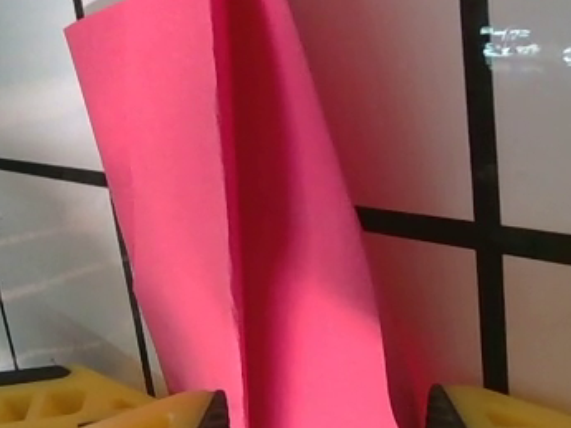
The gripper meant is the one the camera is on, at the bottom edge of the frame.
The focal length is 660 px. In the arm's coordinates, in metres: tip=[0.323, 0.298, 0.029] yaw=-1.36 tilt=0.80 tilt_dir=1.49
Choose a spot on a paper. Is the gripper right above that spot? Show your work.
Paper: pixel (282, 273)
Spot straight below the gripper: (381, 387)
Offset right in the image ≈ -0.018 m
Offset up in the image ≈ 0.015 m
Image right, in the arm's axes = (cos(yaw), sin(yaw)) = (cos(-1.36), sin(-1.36)) = (0.209, -0.978)
Image up, in the arm's axes = (-sin(yaw), cos(yaw)) = (0.978, 0.209)
Move = offset right × image right + offset up × image up = -0.018 × (0.209, -0.978) + 0.015 × (0.978, 0.209) = (0.011, 0.021) m
Goal = tip + move = (0.323, 0.298) + (0.011, 0.021) = (0.334, 0.319) m
Distance to move = √(0.011² + 0.021²) = 0.024 m
Lined up (within 0.02 m)? 0.024 ≥ 0.02, so no
